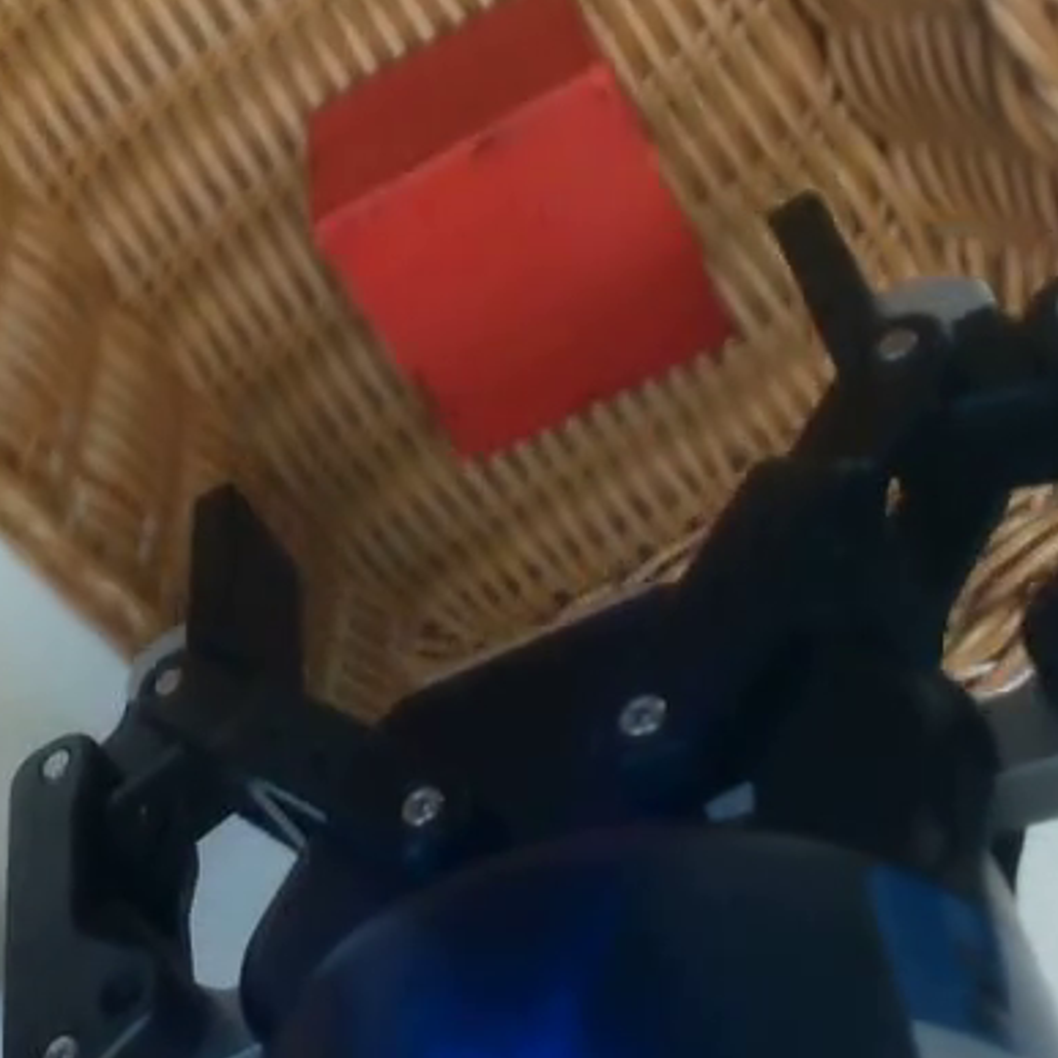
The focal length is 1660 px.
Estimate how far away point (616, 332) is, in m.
0.27
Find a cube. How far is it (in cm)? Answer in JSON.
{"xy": [512, 214], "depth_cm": 25.2}
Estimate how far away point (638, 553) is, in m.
0.35
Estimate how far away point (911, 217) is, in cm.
30.2
